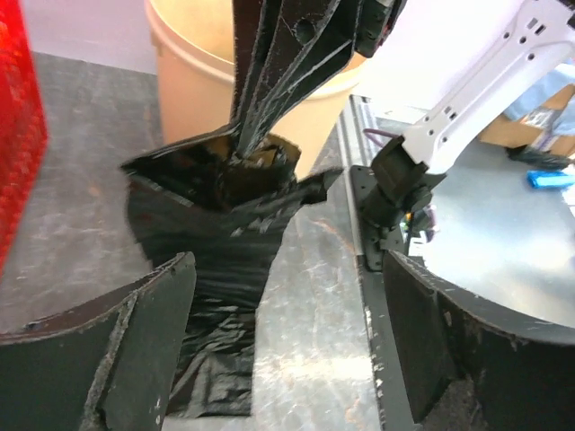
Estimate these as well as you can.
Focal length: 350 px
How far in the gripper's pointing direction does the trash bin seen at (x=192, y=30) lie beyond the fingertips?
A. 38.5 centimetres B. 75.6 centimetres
A
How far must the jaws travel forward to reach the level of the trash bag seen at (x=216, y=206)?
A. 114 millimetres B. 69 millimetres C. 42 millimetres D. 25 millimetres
C
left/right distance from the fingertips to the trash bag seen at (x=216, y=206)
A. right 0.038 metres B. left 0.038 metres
B
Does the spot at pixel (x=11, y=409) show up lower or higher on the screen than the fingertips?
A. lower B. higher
A
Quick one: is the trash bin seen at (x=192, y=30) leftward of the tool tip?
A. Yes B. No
A
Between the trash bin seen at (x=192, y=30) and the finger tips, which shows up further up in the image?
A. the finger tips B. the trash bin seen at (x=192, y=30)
B
